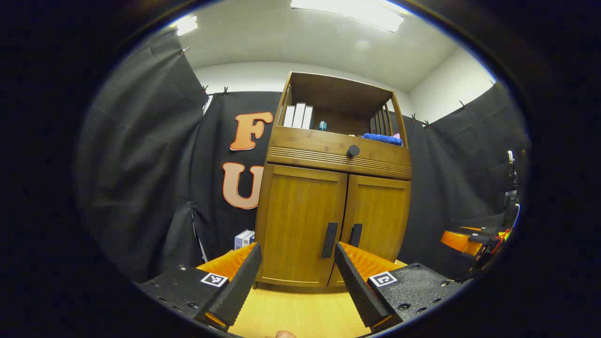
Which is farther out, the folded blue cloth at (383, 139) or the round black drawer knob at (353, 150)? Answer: folded blue cloth
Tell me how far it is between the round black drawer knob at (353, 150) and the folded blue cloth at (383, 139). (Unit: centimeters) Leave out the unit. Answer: 21.5
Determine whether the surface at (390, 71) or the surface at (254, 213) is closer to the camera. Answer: surface at (254, 213)
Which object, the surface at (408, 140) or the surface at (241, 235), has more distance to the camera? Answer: surface at (408, 140)
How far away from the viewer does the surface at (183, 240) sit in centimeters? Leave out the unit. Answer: 65.2
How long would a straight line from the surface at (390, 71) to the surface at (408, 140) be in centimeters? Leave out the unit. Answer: 176.8
